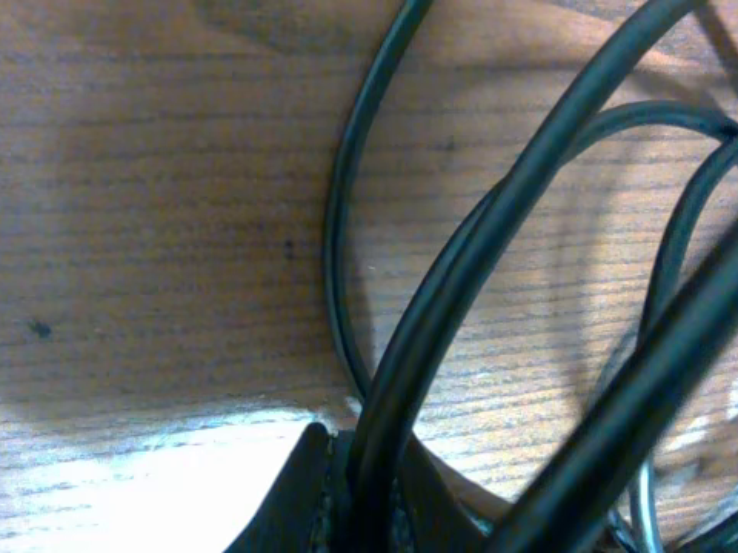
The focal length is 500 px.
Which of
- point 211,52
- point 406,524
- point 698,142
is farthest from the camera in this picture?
point 698,142

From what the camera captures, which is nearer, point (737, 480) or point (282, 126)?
point (282, 126)

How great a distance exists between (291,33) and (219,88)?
0.016 metres

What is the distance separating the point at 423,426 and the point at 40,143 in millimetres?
94

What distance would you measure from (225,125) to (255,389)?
5.2 centimetres

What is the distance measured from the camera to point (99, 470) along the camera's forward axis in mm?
98

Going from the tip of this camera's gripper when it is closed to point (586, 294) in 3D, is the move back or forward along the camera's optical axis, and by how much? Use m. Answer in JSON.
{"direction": "forward", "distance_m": 0.023}

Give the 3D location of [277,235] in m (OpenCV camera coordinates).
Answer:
(-0.018, -0.008, 0.096)

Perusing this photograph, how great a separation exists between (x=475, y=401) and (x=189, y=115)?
0.086 meters

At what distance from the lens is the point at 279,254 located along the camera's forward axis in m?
0.097

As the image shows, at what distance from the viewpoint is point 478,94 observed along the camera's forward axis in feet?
0.329

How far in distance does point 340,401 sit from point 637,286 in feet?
0.250

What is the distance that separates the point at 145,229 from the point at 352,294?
0.136 ft

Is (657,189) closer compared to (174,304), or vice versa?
(174,304)

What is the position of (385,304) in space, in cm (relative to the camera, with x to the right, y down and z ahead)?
(0.3, 0.6, 10.5)

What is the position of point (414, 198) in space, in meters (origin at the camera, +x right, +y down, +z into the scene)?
(0.009, -0.016, 0.102)

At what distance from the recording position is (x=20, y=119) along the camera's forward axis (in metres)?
0.081

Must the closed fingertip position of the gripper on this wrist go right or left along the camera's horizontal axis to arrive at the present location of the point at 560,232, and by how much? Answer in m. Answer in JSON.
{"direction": "right", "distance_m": 0.045}

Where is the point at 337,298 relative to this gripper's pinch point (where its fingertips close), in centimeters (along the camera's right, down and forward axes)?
(-0.4, -2.9, 0.6)

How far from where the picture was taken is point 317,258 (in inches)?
3.92

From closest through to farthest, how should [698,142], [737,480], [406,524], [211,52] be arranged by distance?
[406,524] → [211,52] → [698,142] → [737,480]

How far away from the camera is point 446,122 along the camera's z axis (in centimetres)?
10.0

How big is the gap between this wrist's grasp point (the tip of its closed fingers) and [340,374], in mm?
18

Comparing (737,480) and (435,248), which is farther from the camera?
(737,480)

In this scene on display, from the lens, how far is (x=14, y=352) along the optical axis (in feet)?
0.292

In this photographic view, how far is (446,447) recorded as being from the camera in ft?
0.384

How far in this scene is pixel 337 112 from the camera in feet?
0.309
